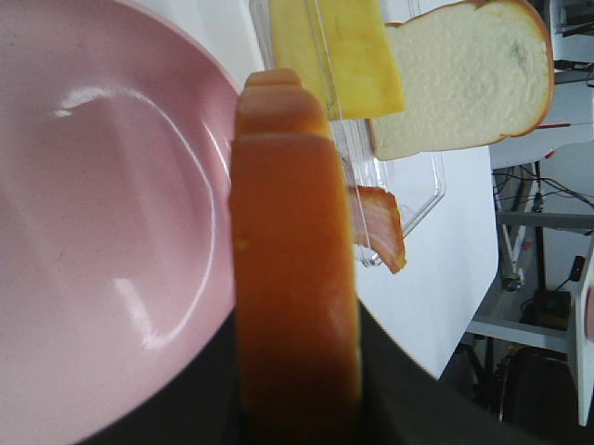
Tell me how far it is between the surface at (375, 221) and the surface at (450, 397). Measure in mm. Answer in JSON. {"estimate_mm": 206}
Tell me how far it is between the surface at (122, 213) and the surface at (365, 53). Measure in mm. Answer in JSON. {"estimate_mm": 147}
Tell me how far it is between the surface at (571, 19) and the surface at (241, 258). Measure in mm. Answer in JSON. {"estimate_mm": 3284}
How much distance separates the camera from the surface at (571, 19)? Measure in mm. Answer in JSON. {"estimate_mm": 2709}
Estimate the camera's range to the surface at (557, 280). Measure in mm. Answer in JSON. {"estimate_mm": 3667}
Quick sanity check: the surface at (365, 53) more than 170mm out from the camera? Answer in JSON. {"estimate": true}
